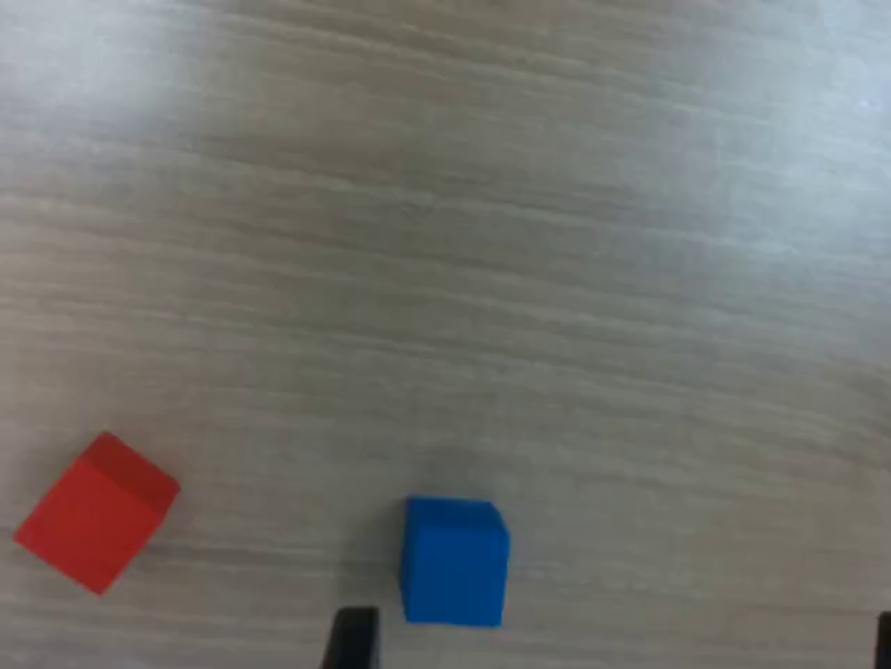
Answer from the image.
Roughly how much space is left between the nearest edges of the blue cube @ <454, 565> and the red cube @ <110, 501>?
About 6.0 cm
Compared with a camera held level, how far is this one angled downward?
About 79 deg
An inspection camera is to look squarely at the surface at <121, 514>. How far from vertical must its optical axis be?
About 3 deg
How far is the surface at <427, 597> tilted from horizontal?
About 1 deg
